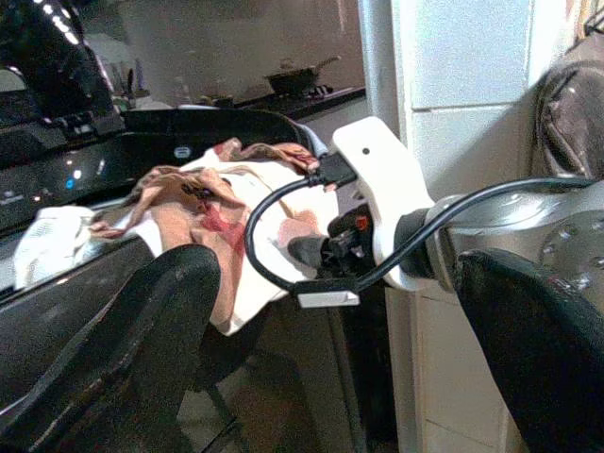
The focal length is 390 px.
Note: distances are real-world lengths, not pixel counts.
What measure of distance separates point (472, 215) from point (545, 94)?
0.958ft

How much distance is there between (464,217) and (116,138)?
58.7 cm

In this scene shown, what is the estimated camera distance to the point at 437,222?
0.208m

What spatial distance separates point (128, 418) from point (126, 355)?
11 millimetres

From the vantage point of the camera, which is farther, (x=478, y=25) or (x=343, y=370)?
(x=343, y=370)

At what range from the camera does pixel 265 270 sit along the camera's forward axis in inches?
10.21

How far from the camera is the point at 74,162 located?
1.948 feet

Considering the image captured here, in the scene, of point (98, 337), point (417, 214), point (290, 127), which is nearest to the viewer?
point (98, 337)

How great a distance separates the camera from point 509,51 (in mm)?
414

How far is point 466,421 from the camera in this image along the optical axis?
2.163ft

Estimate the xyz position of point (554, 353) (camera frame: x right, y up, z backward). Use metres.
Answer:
(0.044, -0.023, -0.068)

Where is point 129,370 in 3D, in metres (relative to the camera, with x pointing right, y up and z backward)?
(-0.028, -0.023, -0.061)

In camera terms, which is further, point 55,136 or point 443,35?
point 55,136

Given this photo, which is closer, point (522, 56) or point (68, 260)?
point (68, 260)

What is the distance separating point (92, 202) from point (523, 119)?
62.2cm

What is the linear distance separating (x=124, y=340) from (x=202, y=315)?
30mm

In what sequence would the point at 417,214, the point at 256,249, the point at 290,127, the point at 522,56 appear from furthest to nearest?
the point at 290,127 → the point at 522,56 → the point at 256,249 → the point at 417,214

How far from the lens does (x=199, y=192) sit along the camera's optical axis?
0.298m

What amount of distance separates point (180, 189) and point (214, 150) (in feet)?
0.281

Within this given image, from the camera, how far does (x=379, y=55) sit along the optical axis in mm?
494

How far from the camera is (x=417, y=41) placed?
1.470ft

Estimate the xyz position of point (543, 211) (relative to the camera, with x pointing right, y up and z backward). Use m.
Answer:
(0.116, 0.007, -0.187)

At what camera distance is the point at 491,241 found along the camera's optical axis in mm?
193
